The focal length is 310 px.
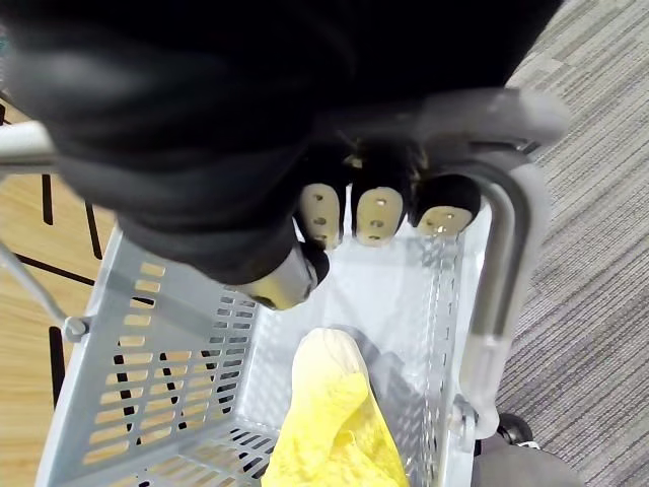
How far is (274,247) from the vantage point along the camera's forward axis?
68mm

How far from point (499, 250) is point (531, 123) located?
0.031m

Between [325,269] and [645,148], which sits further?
[645,148]

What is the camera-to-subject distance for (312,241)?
0.106 meters

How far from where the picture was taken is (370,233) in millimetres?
99

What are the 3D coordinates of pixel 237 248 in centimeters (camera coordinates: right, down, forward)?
(-1.6, -0.2, 6.1)

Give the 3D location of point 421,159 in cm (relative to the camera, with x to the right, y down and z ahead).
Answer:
(2.2, -2.0, 6.5)

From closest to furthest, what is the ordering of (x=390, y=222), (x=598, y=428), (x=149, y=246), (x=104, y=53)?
(x=104, y=53), (x=149, y=246), (x=390, y=222), (x=598, y=428)

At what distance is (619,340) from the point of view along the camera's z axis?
17.84 inches

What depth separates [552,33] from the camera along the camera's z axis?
606 mm

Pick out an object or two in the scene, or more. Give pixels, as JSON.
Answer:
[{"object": "basket", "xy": [153, 405]}]

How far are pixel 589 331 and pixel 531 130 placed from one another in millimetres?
583

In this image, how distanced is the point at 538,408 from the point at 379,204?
566mm

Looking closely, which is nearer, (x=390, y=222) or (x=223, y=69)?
(x=223, y=69)

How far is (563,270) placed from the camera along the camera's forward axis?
1.647ft

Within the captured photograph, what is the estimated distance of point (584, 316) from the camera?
0.477 metres

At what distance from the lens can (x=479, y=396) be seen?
0.101 m

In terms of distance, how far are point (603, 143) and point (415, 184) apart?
669mm
